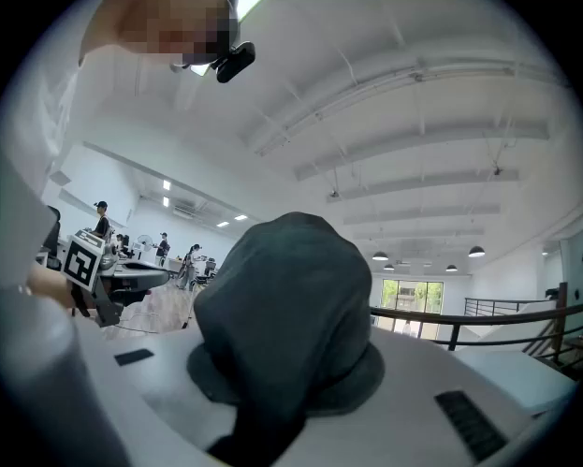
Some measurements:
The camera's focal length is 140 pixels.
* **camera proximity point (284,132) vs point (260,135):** point (284,132)
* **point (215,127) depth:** 6.5 feet
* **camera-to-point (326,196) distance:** 13.9 feet
